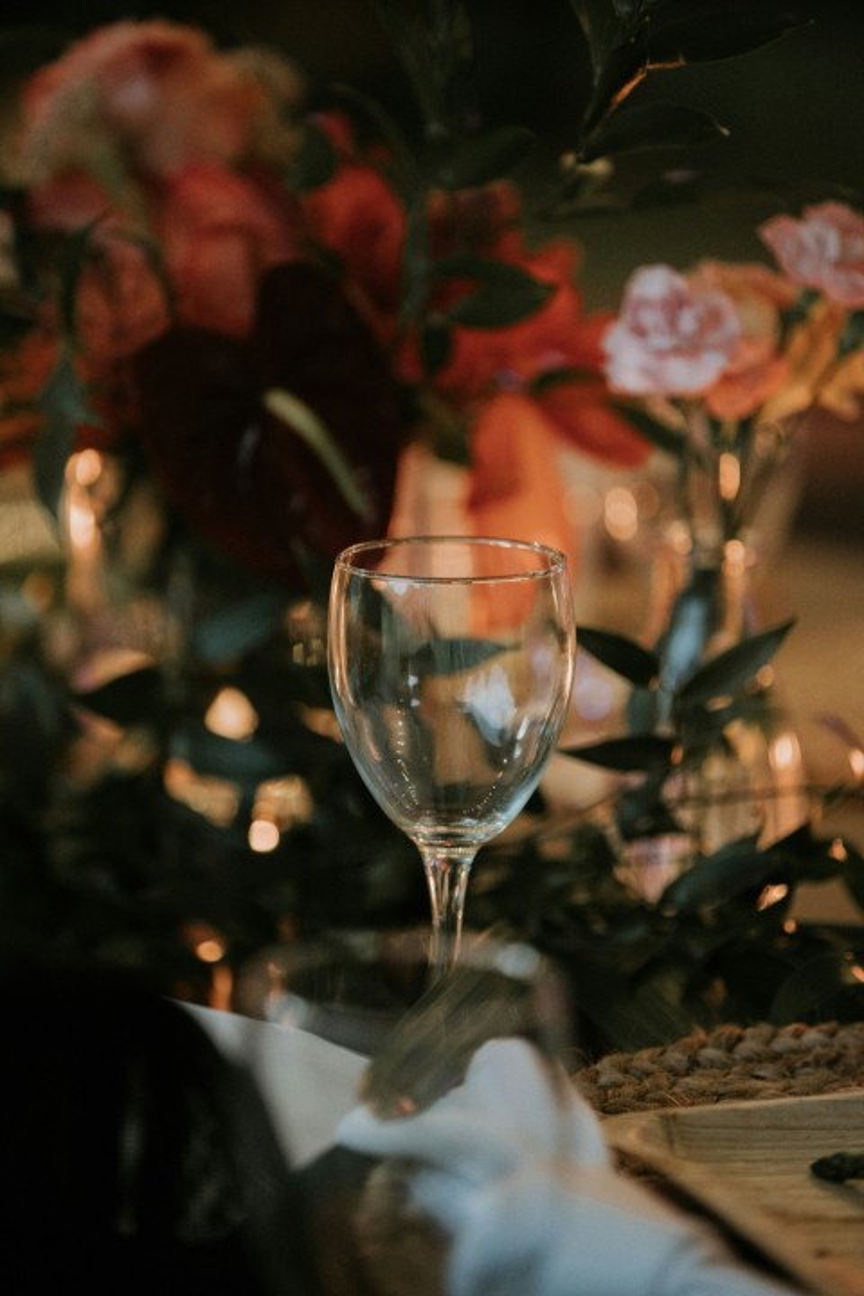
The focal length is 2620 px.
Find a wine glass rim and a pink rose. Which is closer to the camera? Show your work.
Wine glass rim: at (486, 542), depth: about 79.9 cm
Pink rose: at (153, 103), depth: about 109.0 cm
Compare the depths: 79.9 < 109.0
Closer to the camera: wine glass rim
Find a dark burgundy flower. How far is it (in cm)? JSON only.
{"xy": [263, 449], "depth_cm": 98.6}
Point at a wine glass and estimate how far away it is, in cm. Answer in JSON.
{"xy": [450, 692], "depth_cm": 75.9}
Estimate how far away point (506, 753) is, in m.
0.76
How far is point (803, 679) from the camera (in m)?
1.39
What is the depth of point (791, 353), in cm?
99.2
